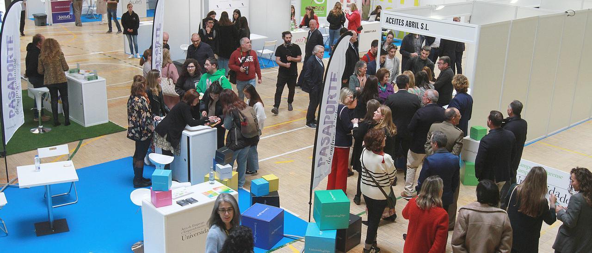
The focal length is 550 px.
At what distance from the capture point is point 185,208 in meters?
5.20

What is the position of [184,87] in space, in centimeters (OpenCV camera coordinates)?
(-170, -59, 839)

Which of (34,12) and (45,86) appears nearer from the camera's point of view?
(45,86)

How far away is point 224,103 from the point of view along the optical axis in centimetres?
693

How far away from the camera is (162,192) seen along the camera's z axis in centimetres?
517

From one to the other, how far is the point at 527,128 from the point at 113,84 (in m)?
8.44

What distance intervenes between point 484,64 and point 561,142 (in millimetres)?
2499

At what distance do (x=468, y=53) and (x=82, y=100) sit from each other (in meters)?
8.04

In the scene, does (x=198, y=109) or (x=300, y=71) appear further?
(x=300, y=71)

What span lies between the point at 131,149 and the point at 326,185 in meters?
3.20

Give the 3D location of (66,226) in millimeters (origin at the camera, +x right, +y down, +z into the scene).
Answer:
(-2548, 1111, 6121)

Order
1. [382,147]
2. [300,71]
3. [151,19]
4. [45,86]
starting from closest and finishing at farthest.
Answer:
[382,147] < [45,86] < [300,71] < [151,19]

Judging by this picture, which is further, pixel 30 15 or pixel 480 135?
pixel 30 15

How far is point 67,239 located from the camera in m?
5.87

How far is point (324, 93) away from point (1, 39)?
12.9ft

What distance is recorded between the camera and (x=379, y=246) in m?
5.91

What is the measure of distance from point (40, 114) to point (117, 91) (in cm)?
204

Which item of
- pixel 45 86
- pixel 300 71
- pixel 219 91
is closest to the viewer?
pixel 219 91

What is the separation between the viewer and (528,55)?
8578 mm

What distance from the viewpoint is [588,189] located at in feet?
14.5

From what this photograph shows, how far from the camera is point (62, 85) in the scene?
9.03 m

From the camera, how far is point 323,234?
5.39 metres

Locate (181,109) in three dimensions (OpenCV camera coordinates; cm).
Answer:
(-143, -22, 691)
